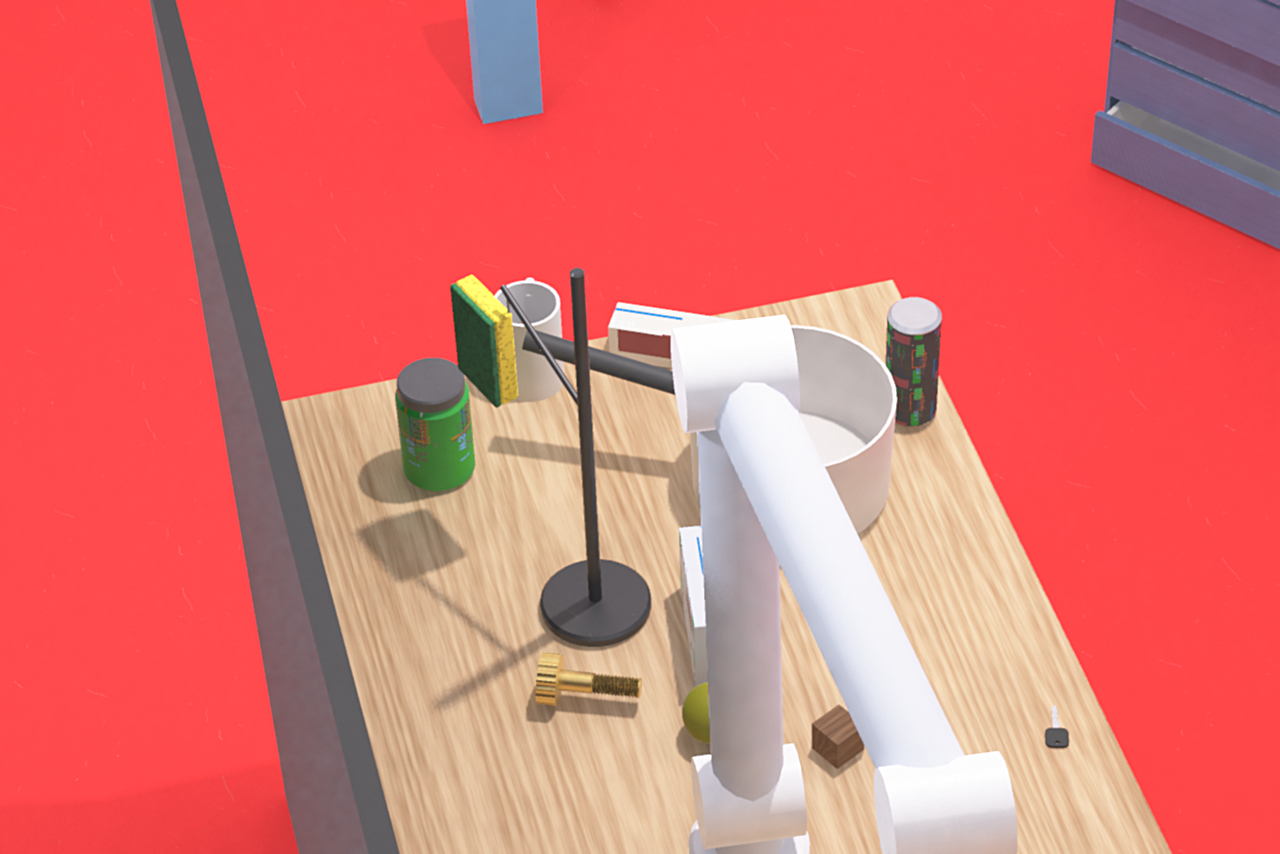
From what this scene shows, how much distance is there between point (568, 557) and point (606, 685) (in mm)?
195

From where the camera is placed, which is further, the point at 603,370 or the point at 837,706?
the point at 603,370

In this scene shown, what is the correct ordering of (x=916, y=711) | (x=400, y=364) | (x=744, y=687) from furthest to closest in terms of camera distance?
(x=400, y=364), (x=744, y=687), (x=916, y=711)

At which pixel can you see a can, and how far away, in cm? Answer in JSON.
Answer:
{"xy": [914, 359], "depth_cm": 305.3}

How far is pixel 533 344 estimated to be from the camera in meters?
3.022

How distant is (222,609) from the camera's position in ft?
12.538

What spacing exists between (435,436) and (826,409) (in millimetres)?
400

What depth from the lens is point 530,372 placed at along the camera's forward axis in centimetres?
313.6

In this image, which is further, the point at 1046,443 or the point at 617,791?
the point at 1046,443

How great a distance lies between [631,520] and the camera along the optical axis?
3042 millimetres

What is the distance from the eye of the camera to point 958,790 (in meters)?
2.191

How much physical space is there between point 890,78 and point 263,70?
0.918m

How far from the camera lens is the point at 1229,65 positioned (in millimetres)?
4140

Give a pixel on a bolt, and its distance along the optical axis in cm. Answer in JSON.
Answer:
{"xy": [578, 681], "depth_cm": 285.4}

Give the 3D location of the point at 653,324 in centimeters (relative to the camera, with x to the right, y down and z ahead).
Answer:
(1.4, -10.4, 317.5)

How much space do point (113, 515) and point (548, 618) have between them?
1163 millimetres

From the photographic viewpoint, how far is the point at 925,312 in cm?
304.5

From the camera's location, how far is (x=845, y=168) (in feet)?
14.395

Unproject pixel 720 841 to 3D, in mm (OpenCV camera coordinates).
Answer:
(68, 351, 2645)
